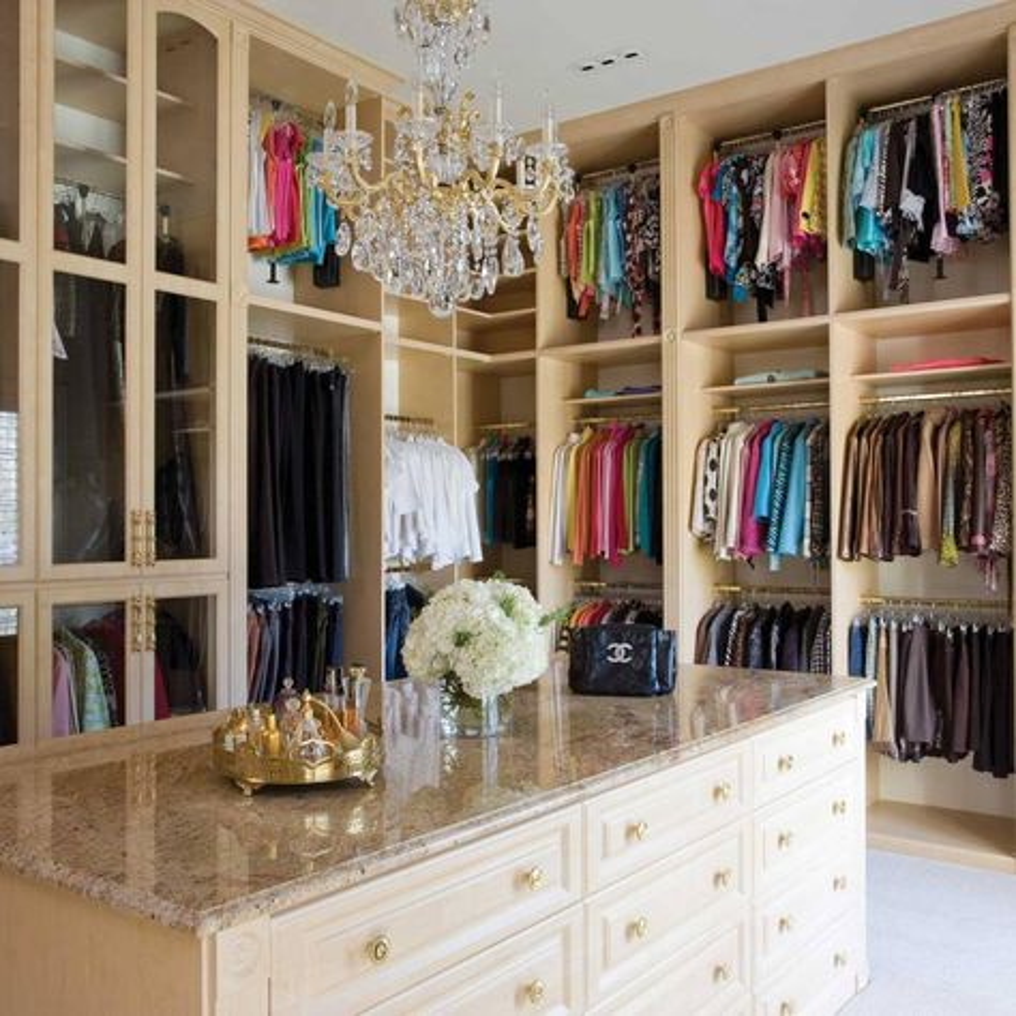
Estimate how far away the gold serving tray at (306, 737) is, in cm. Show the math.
Edges: (211, 751), (379, 738)
Physical size ≈ 27.6 cm
Size in the image = √((379 − 211)² + (751 − 738)²) = 169 px
Focal length ≈ 1050 px
Distance = focal length × physical size / size in the image = 1050 × 27.6 / 169 = 171.5 cm
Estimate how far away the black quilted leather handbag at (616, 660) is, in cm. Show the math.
Edges: (568, 660), (676, 660)
Physical size ≈ 27.2 cm
Size in the image = 676 − 568 = 108 px
Distance = focal length × physical size / size in the image = 1050 × 27.2 / 108 = 264.4 cm
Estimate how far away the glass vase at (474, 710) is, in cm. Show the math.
Edges: (441, 706), (511, 706)
Physical size ≈ 14.6 cm
Size in the image = 511 − 441 = 70 px
Distance = focal length × physical size / size in the image = 1050 × 14.6 / 70 = 219.0 cm
